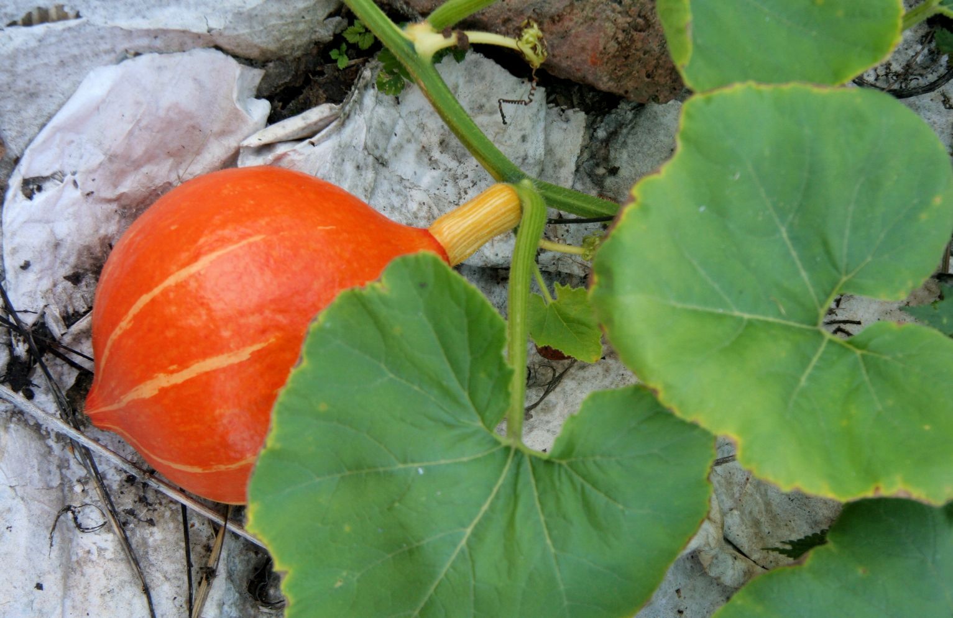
gripper opening for the yellow pumpkin stem seen at <477, 222> (centimetres): 1.9
grip width for the small green leaf seen at <566, 324> (centimetres): 3.2
the ribbed stem seen at <521, 304> end-to-end length (centimetres): 10.8
